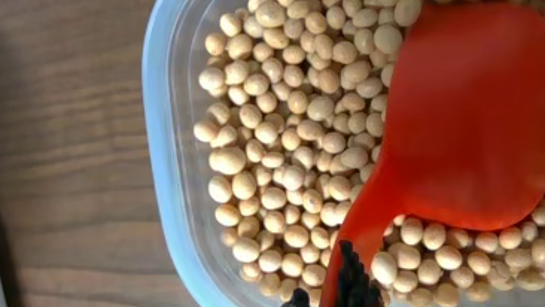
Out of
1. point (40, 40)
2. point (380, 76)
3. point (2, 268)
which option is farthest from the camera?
point (2, 268)

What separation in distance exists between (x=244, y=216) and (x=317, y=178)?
0.02 metres

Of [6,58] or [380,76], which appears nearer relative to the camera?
[380,76]

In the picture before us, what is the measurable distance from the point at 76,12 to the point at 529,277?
0.21 m

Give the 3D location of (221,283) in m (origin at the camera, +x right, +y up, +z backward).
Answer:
(-0.014, -0.036, -0.135)

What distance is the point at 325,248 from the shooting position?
5.42 inches

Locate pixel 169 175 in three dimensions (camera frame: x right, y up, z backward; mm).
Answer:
(-28, -6, -134)

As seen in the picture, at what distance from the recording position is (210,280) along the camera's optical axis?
0.442 feet

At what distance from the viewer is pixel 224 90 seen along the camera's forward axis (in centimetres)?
14.2

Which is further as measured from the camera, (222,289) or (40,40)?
(40,40)

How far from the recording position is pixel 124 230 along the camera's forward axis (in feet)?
0.74

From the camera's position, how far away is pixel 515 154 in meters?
0.12

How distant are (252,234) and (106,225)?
0.11 m

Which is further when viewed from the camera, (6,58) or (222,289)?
(6,58)

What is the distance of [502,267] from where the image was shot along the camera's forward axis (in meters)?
0.12

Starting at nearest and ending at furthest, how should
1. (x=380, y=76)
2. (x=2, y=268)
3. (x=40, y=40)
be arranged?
(x=380, y=76) → (x=40, y=40) → (x=2, y=268)

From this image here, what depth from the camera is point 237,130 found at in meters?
0.14

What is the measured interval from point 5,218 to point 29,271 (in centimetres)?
2.9

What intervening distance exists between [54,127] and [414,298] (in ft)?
0.59

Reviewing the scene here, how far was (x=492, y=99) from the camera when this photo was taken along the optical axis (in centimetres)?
11.5

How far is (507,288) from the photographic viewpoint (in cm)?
12.5

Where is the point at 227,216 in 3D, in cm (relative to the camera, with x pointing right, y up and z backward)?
(-1.3, -1.8, -14.0)
